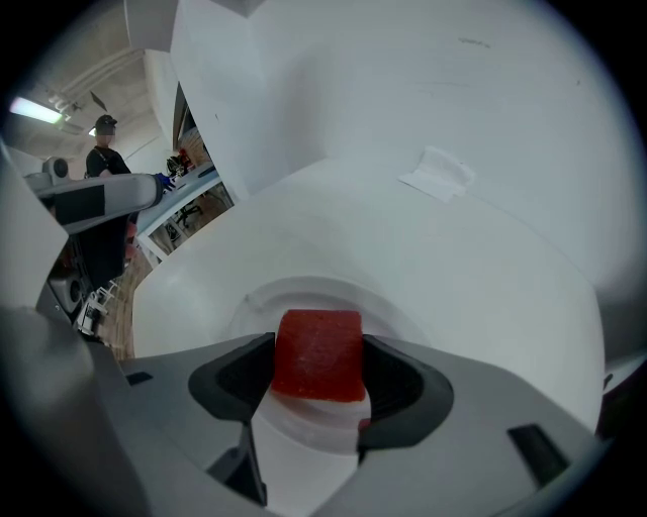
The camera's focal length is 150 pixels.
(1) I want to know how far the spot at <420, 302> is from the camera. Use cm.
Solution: 13.5 cm
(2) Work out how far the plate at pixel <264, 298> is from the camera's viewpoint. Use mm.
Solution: 157 mm
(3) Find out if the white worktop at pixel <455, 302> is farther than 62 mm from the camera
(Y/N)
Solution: Y
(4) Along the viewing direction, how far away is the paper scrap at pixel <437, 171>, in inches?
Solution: 9.6 in
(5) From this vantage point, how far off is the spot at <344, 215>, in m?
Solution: 0.231 m
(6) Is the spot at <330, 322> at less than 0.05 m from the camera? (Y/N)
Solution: N
